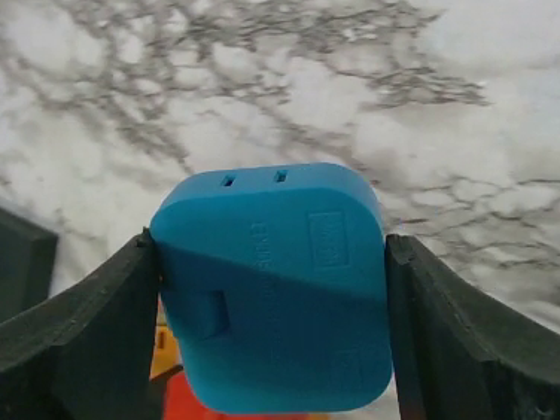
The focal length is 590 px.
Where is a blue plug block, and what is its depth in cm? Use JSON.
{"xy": [268, 250], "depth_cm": 13.5}
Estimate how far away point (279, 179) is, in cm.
13.8
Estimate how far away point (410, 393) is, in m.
0.115
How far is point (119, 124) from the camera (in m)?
0.437
